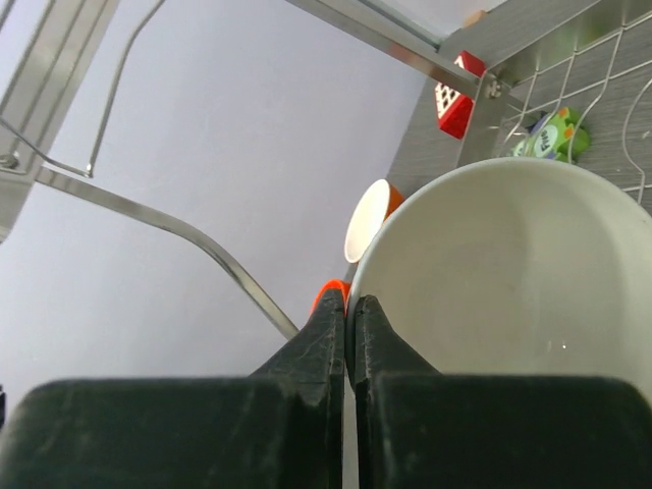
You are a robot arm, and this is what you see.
(1) Need the farther of the spot at pixel (605,58) and the white bowl at (535,265) from the camera.
Solution: The spot at pixel (605,58).
(2) Between the spot at pixel (360,92) and the spot at pixel (539,235), what's closest to the camera?
Solution: The spot at pixel (539,235).
(3) Guess how far the spot at pixel (213,211) is from the lens.
Solution: 74.9 cm.
(4) Along the viewing direction, how far away is the spot at pixel (559,254)?
Solution: 14.9 cm.
(5) Can you tell me which is farther away, the spot at pixel (386,327) or the spot at pixel (422,264)?
Solution: The spot at pixel (422,264).
(6) how far apart the white bowl at (535,265) and the spot at pixel (213,211)
Solution: 65.2 cm.
(7) I'm wondering how far the spot at pixel (360,92) is from the spot at pixel (605,58).
Solution: 47.7 cm.
